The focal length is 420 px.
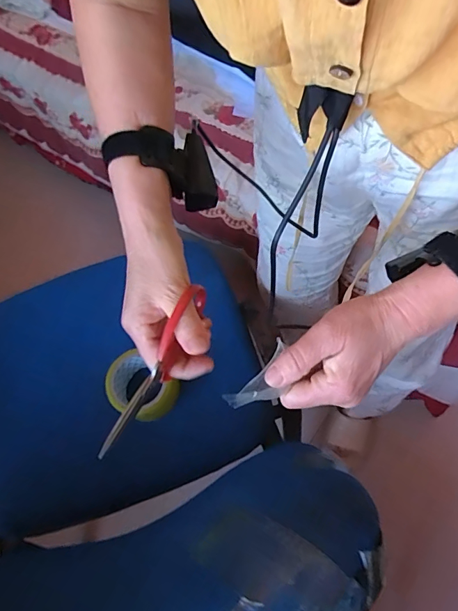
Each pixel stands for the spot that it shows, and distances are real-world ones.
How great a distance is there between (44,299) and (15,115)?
80.1cm

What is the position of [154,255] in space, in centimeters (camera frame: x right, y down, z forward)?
(-6.0, -4.0, 33.1)

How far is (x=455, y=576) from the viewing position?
92.9 centimetres

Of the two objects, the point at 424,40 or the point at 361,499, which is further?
the point at 361,499

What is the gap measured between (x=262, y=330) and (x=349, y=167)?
1.038 ft

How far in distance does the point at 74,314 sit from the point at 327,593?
687mm

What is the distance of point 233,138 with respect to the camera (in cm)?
89.7

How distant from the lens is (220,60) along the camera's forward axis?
91.0 cm

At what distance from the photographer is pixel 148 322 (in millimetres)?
335

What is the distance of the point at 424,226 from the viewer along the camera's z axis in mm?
433

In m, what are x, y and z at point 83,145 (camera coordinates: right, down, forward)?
(-0.376, -0.411, 1.070)

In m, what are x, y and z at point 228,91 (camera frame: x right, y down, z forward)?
(-0.001, -0.471, 0.921)

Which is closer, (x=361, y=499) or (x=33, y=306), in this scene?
(x=361, y=499)

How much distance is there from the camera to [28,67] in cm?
104.3

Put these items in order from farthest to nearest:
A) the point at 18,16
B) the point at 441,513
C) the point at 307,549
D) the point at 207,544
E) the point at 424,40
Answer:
the point at 18,16 > the point at 441,513 > the point at 207,544 > the point at 307,549 > the point at 424,40

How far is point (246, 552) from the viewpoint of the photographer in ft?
1.04

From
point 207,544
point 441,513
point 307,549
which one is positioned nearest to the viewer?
point 307,549

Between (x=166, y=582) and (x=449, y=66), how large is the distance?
461mm

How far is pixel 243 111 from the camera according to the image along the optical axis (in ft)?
2.98

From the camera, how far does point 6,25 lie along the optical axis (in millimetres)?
1101

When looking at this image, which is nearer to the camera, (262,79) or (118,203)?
(118,203)

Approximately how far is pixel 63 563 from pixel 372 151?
0.58 metres

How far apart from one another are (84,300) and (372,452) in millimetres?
754
